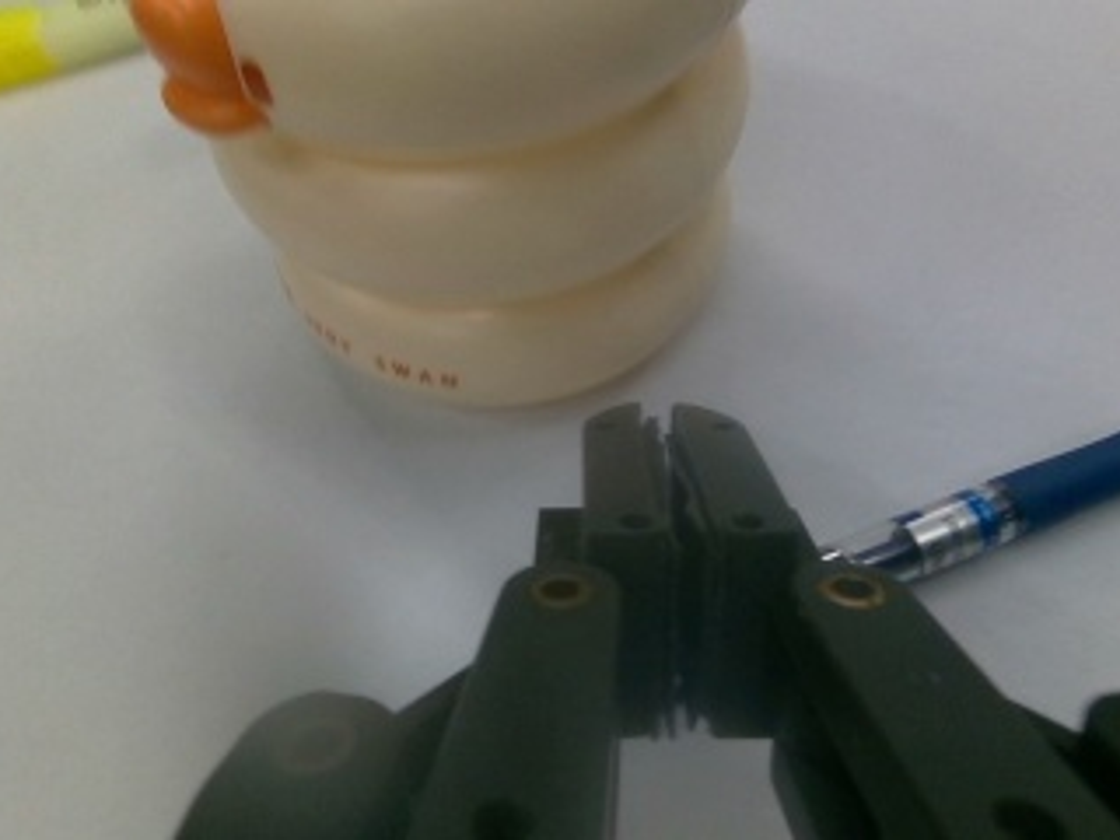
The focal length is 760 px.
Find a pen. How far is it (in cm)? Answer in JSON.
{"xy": [1055, 477], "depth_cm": 14.3}
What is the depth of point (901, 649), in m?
0.06
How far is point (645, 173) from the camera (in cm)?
12.1
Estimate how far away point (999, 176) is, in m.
0.20
